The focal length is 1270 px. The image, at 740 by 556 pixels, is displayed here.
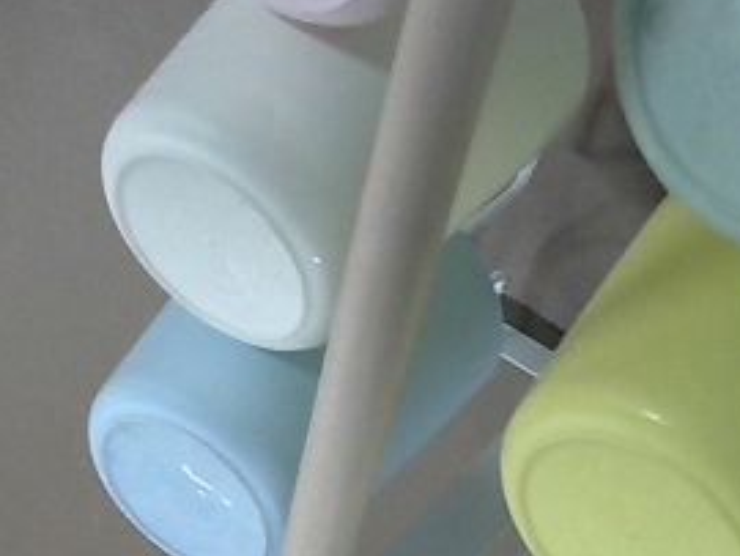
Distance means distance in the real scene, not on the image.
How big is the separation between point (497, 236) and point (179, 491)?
160 mm

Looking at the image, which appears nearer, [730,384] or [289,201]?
[730,384]

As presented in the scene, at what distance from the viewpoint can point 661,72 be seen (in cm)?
17.7

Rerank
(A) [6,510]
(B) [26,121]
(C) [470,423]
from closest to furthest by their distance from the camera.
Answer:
1. (C) [470,423]
2. (B) [26,121]
3. (A) [6,510]

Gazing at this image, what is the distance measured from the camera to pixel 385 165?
0.611 ft

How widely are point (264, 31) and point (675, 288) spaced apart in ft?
0.282

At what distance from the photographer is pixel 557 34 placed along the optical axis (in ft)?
0.850

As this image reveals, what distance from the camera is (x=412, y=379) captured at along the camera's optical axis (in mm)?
287

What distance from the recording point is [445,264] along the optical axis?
11.87 inches

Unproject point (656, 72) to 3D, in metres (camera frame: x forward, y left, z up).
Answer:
(0.177, -0.040, 0.028)

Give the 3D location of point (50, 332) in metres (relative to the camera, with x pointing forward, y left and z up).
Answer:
(0.563, 0.140, -0.024)

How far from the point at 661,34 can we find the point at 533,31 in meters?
0.080

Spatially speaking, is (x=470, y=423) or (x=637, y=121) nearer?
(x=637, y=121)

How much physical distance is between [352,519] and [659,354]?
64 millimetres

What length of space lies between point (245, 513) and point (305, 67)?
3.80 inches

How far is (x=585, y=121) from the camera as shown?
0.366m

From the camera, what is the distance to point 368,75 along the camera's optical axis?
0.229m

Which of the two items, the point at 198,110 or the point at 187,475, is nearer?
the point at 198,110

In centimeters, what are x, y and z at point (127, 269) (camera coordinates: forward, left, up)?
(51.3, 9.7, 0.3)

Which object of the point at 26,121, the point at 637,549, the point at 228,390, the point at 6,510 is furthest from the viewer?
the point at 6,510

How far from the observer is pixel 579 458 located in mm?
206

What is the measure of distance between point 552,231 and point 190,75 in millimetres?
181

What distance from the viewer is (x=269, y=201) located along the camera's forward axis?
0.221 metres
